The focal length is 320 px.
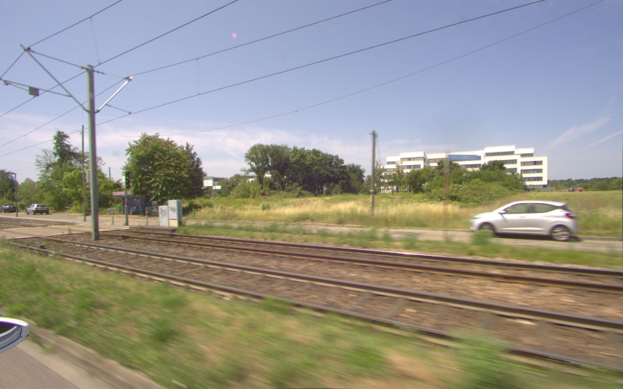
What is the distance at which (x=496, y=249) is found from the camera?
355 inches

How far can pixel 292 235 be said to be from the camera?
42.2 ft

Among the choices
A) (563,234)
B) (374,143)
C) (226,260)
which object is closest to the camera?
(226,260)

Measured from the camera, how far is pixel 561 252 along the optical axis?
8500 mm

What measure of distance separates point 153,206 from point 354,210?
2226 centimetres

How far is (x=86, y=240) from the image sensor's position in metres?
13.8

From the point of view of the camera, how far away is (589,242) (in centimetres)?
1187

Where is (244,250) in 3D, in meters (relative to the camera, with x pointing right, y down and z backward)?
(-2.21, 1.57, -10.49)

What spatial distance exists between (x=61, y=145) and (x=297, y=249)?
8387 centimetres

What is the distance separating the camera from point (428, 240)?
40.3 ft

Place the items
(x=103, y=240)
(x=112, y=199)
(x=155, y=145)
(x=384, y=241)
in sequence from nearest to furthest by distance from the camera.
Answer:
(x=384, y=241) < (x=103, y=240) < (x=155, y=145) < (x=112, y=199)

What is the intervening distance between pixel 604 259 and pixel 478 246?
9.08 feet

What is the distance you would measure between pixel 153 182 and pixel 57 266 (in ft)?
94.6

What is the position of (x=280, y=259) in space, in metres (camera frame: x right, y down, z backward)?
(-0.89, 1.60, -8.99)

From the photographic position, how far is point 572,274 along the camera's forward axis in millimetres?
7051

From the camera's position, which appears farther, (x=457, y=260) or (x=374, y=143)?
(x=374, y=143)

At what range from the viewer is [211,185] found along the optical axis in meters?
27.2

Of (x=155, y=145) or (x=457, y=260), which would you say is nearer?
(x=457, y=260)

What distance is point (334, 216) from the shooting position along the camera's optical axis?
22097 mm

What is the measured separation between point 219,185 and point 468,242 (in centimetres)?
2037

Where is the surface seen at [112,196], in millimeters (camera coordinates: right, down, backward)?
(-24062, -394, -38369)

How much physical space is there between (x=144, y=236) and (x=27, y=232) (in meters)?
7.62

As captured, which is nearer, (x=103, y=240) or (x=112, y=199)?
(x=103, y=240)
